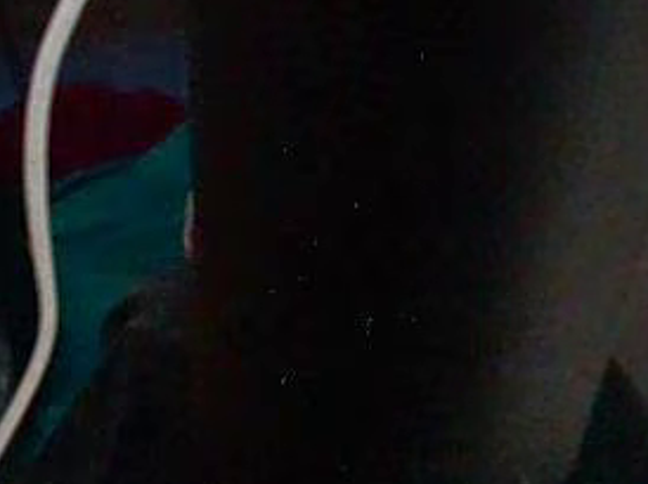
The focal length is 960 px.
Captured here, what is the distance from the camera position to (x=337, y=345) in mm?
52

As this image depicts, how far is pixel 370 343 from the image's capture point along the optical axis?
2.03 inches

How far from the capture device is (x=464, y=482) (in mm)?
56

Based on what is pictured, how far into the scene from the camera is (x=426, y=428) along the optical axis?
54 millimetres

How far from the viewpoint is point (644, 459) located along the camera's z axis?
0.067 meters

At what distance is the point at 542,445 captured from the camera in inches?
2.28

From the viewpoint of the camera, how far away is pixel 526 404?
0.055 metres
